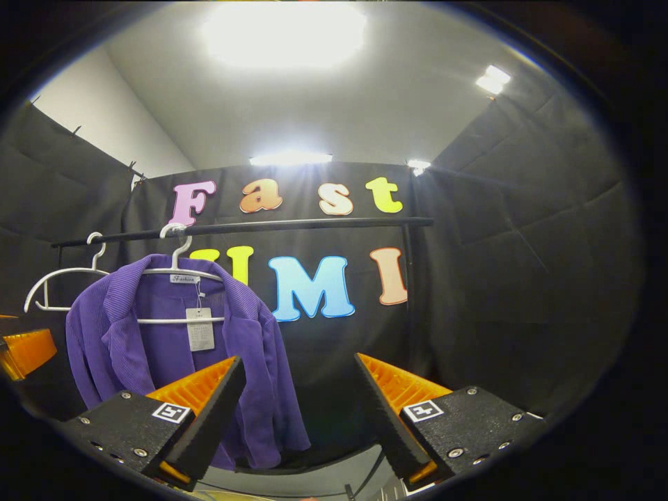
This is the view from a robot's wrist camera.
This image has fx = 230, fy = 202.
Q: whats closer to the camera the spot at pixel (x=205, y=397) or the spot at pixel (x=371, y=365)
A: The spot at pixel (x=205, y=397).
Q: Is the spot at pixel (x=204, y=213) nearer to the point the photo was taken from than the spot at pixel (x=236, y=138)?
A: Yes.
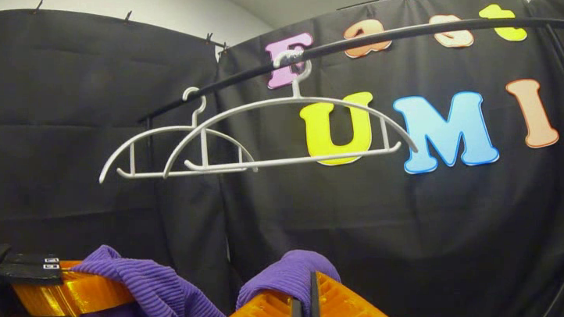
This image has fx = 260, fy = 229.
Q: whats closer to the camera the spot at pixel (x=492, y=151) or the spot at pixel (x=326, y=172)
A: The spot at pixel (x=492, y=151).
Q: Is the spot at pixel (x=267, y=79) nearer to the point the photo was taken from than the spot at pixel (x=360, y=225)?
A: No.
